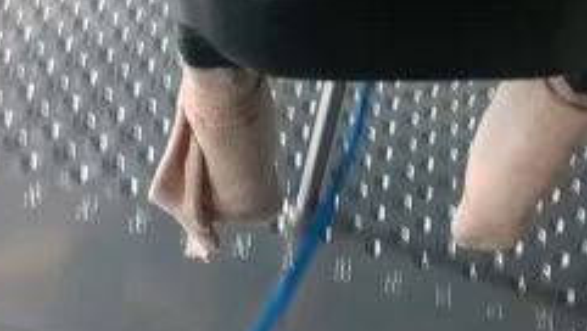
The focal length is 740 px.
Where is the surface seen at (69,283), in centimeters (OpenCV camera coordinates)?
(-7.6, 4.0, 25.9)

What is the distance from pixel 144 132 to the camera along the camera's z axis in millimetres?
323

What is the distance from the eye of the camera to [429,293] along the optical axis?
0.281 m

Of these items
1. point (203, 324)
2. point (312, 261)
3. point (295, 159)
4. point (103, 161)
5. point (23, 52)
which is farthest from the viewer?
point (23, 52)

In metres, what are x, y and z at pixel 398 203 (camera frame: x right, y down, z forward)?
(0.045, 0.016, 0.315)

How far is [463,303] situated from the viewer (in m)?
0.281

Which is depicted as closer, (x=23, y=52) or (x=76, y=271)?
(x=76, y=271)

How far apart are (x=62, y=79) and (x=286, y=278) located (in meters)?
0.145

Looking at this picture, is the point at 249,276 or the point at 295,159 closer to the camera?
the point at 249,276

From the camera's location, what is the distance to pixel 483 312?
0.279m

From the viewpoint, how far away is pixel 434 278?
0.943ft

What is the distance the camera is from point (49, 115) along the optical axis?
321 mm

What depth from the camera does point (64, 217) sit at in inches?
11.02

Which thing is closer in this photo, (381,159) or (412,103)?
(381,159)

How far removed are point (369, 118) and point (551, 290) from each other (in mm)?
118

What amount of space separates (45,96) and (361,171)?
0.467 feet

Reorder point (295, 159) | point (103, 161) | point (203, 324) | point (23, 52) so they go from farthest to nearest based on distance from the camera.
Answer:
point (23, 52), point (295, 159), point (103, 161), point (203, 324)

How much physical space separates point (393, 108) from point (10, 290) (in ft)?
0.642

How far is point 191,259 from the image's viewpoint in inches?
10.84

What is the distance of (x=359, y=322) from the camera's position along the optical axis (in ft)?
0.874

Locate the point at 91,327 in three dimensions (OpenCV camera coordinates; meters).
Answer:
(-0.066, 0.053, 0.248)

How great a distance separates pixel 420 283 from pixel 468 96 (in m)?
0.136

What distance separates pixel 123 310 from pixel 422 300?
0.109 m
